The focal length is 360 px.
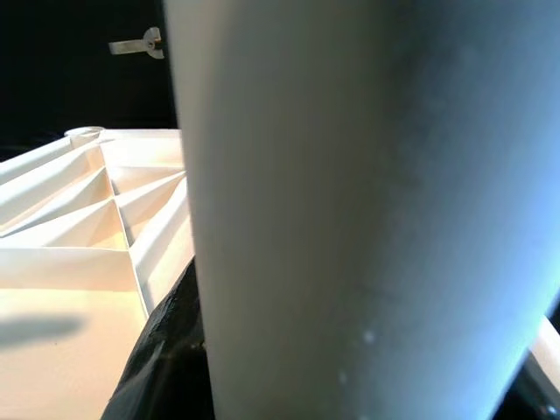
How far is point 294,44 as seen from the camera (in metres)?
0.04

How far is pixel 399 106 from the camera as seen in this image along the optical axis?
40mm

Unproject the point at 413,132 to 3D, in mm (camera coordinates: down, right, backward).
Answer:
(-8, 15, -41)

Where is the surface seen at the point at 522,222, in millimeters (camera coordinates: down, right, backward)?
(2, 31, -45)

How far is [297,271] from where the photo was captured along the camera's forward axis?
50mm

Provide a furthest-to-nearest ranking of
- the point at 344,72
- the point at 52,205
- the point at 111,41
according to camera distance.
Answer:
the point at 111,41
the point at 52,205
the point at 344,72

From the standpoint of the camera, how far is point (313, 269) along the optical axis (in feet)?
0.16

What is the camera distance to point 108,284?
0.23 meters

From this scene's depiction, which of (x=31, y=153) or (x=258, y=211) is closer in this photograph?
(x=258, y=211)

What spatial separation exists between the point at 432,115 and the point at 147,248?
258mm

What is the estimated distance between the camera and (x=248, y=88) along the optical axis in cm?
4.5

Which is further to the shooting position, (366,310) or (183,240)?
(183,240)

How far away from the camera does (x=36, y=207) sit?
341mm

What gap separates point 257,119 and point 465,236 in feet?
0.10

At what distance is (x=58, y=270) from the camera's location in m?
0.23

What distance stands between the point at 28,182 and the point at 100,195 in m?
0.07

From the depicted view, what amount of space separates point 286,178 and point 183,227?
0.944 feet

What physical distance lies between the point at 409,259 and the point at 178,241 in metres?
0.27

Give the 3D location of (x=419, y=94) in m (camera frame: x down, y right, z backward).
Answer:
(-0.012, 0.016, -0.039)

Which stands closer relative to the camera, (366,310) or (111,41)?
(366,310)

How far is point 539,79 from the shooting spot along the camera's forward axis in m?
0.04

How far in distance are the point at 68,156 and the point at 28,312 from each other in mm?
304

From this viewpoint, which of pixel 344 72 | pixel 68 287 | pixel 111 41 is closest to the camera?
pixel 344 72
